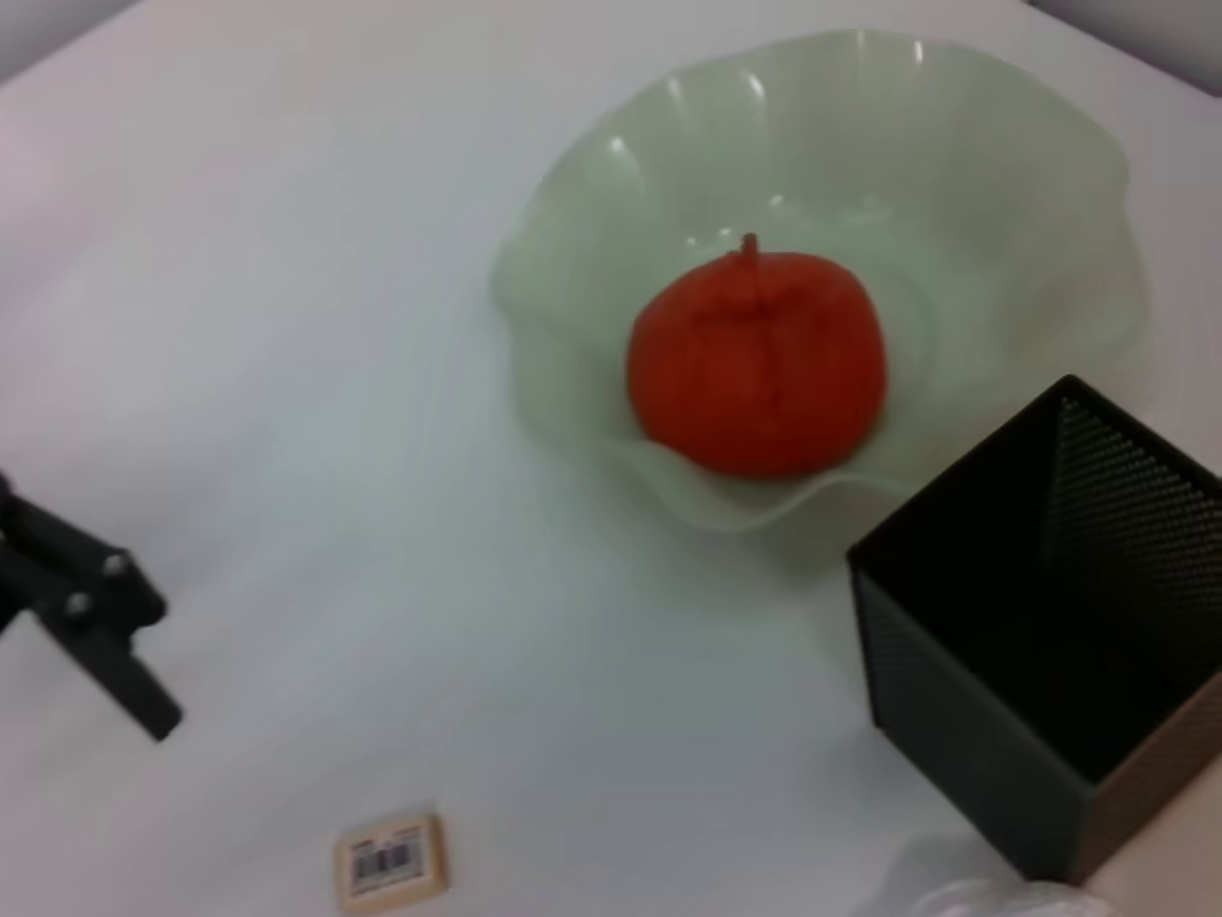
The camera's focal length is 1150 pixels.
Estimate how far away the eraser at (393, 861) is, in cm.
34.6
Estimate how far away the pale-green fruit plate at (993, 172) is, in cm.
38.3
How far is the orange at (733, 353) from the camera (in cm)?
39.1
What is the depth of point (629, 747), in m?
0.367
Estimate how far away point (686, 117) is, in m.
0.459
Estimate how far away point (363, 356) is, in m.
0.492
